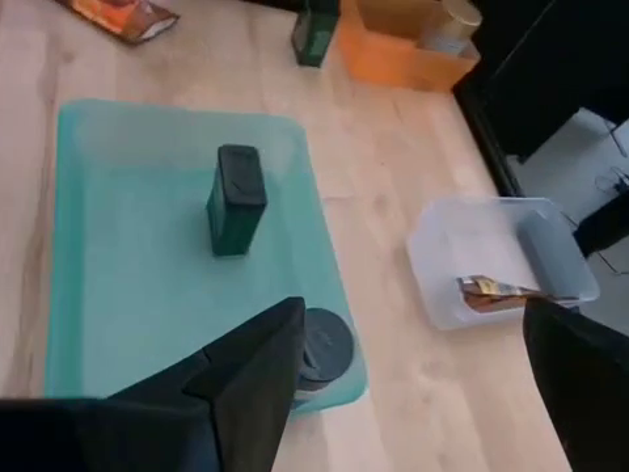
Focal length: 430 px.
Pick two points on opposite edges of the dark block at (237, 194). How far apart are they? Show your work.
Actual span ≈ 9.3 cm
Edge pixels: (237, 146), (237, 255)
Span in the image = 255 − 146 = 109 px
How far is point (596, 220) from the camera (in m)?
1.582
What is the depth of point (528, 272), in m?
0.506
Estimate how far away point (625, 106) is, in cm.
268.2
